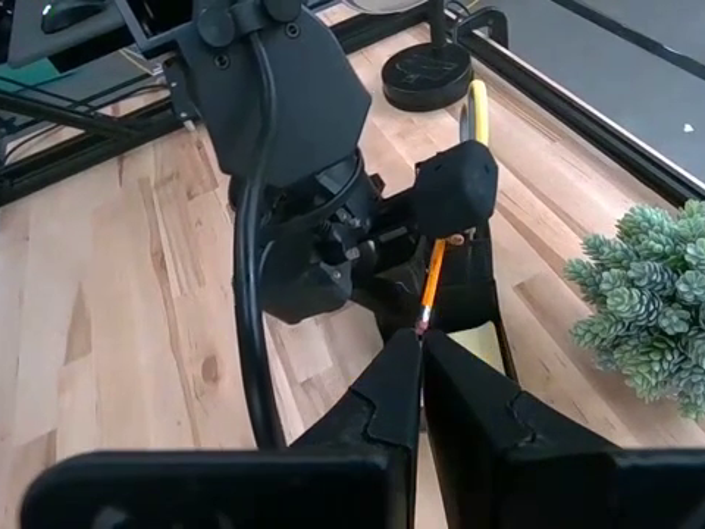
[request] Estimate the camera's range to the spot at pixel (655, 58). Answer in mm. Roughly is fine.
[reply] Close to 1939 mm.
[request] what is distance of the spot at pixel (458, 56) to the camera
Answer in mm. Roughly is fine.
[reply] Looks like 627 mm.
[request] Distance between the spot at pixel (337, 419) and the spot at pixel (312, 321) please
Answer in mm. Roughly is fine.
[reply] I get 399 mm.
